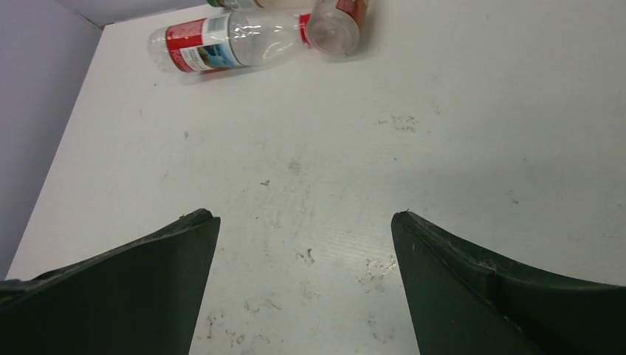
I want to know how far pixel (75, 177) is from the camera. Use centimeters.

Roughly 51.1 cm from the viewpoint.

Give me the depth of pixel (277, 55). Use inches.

Close to 16.1 in.

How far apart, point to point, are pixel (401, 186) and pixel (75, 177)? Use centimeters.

Roughly 51.1 cm.

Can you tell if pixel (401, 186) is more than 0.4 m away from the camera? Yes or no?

no

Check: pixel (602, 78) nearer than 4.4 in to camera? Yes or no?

no

